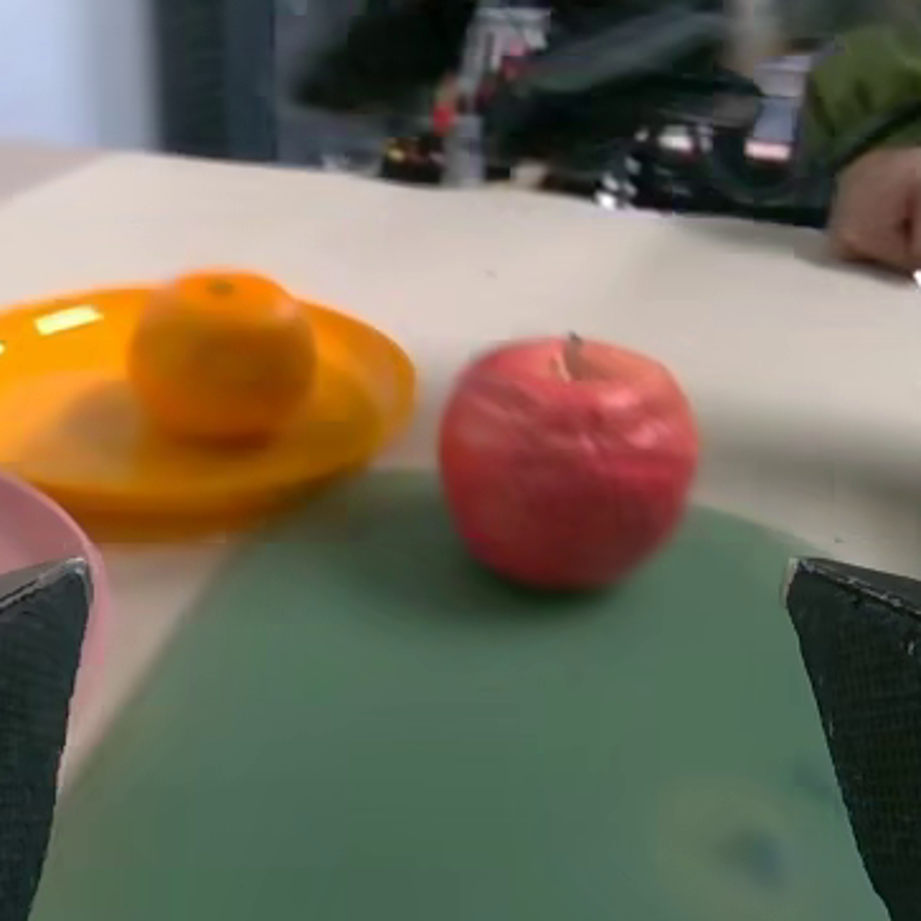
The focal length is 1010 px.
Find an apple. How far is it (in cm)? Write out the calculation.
Position in the image: (569, 432)
Edge pixels: (440, 461), (696, 461)
Apparent span = 696 - 440 = 256 px
Real span ≈ 7.6 cm
Depth = focal length · real span / apparent span = 1010 · 7.6 / 256 = 30.0 cm
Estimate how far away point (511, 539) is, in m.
0.298
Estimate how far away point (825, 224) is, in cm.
74.5
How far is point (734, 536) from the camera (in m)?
0.343
